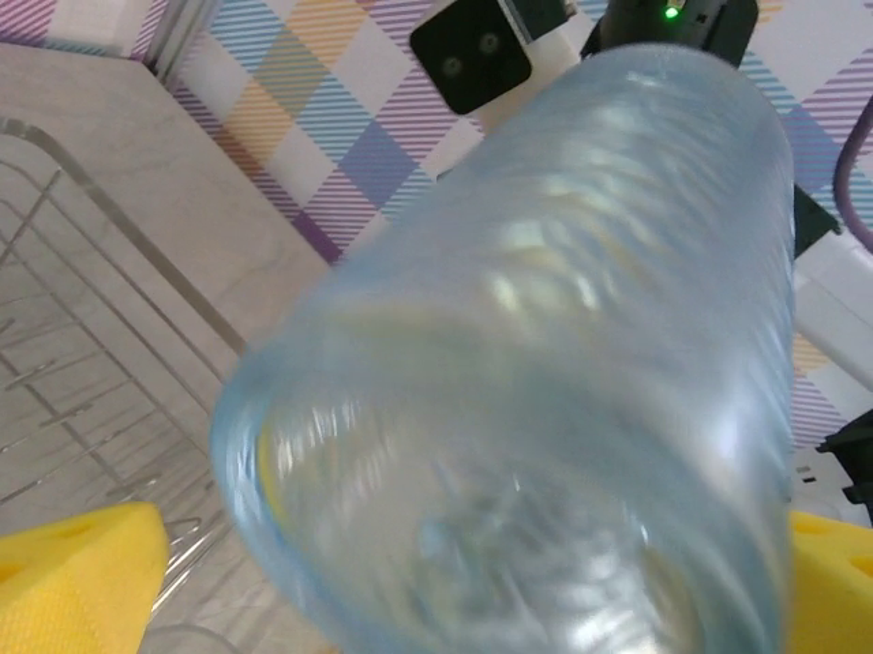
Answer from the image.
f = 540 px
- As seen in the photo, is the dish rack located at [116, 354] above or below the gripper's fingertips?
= above
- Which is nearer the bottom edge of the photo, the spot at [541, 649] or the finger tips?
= the spot at [541, 649]
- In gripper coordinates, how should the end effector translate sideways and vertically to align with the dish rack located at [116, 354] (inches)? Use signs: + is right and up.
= -10.0, -5.3
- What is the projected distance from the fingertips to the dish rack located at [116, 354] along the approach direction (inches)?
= 12.2
